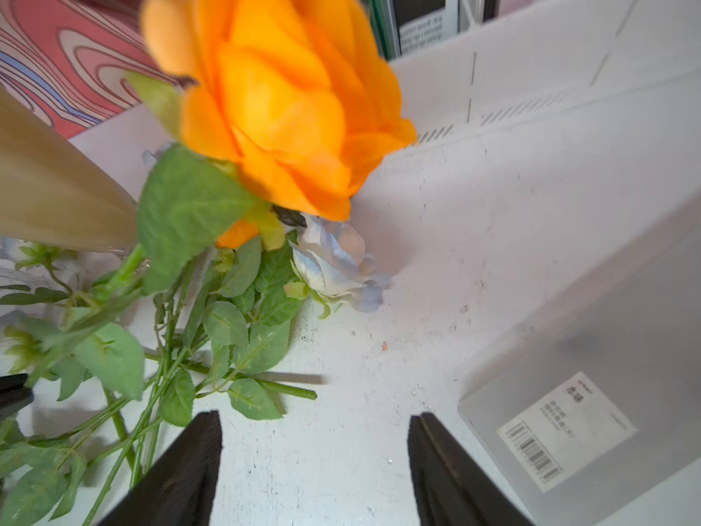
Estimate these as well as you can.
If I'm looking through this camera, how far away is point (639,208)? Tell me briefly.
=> Around 219 mm.
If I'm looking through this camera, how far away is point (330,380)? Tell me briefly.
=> Around 237 mm.
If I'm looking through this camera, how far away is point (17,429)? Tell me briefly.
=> Around 288 mm.
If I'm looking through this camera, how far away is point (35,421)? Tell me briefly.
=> Around 308 mm.
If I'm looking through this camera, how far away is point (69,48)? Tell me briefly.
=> Around 390 mm.
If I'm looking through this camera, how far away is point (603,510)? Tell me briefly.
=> Around 160 mm.
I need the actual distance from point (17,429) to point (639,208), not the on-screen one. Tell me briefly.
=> Estimated: 602 mm.
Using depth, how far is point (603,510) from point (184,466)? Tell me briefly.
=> About 201 mm.
